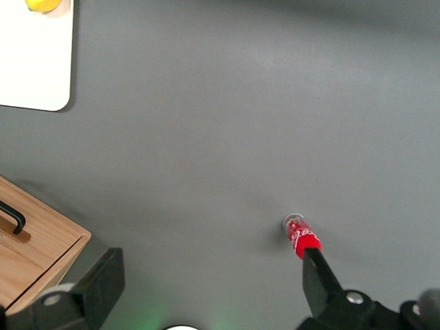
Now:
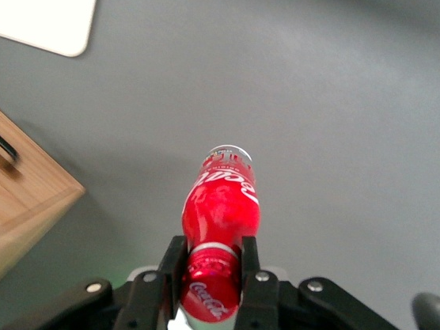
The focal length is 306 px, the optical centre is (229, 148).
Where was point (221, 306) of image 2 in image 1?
moved
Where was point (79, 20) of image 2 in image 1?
[59, 76]
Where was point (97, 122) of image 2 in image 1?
[93, 168]
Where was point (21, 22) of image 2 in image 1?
[4, 87]
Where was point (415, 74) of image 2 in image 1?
[387, 71]
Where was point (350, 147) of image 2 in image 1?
[338, 150]
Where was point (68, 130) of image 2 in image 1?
[66, 181]
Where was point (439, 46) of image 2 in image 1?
[404, 41]
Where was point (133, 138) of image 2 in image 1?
[130, 178]
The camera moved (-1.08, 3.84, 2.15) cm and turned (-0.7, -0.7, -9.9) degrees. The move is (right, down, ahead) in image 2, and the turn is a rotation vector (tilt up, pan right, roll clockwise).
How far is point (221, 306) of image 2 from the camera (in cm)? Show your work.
Same point in image 1: it moved, so can't triangulate
Depth ≈ 12.8 cm
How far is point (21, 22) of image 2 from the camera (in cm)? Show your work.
Same point in image 1: (4, 87)
Lens distortion: small
With the camera's turn undone = (4, 87) rotated by (0.7, 0.7, 9.9) degrees = (23, 46)
Parallax in y = 46 − 22 = 24 px
Pixels from centre = 46 − 148 = -102 px
Depth = (focal length × move down − pixels from centre × move ahead) ÷ parallax = (306 × 3.84 − (-102) × 2.15) ÷ 24 = (1175.04 − (-219.3)) ÷ 24 = 1394.34 ÷ 24 = 58.1 cm
